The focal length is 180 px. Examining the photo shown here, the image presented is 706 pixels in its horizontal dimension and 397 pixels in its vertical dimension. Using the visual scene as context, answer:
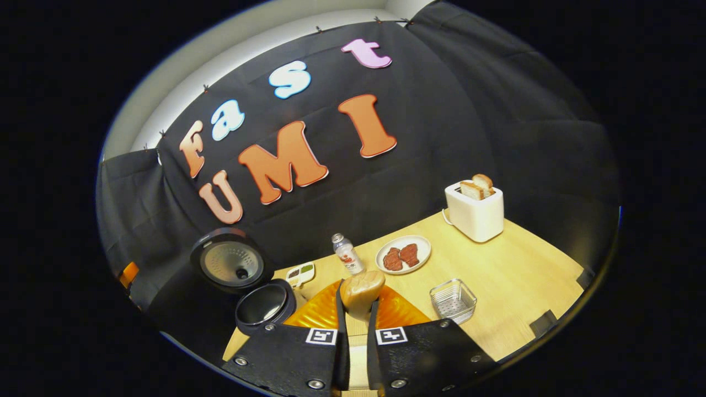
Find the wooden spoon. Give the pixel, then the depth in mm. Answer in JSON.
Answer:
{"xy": [360, 293], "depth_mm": 102}

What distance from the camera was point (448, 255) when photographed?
0.488 metres

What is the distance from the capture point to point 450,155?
69.8 centimetres

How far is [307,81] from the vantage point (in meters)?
0.587

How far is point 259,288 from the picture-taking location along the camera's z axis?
0.440m

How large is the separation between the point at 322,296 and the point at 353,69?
34.43 inches

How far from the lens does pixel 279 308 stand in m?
0.318

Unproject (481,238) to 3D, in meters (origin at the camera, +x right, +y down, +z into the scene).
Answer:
(0.395, 0.129, 0.435)

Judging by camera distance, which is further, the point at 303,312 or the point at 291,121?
the point at 291,121

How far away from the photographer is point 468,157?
0.697m

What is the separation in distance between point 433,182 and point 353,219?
0.415m

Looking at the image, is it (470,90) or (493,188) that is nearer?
(493,188)

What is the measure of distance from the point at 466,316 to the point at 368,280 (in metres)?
0.284

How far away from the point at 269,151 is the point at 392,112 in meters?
0.561

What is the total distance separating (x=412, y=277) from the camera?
1.542 feet

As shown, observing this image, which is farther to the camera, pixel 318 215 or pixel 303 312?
pixel 318 215

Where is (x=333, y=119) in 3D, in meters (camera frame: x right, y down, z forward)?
(-0.085, -0.383, 0.654)

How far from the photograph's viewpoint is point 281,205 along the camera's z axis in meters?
0.781

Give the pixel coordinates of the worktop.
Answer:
(518,275)
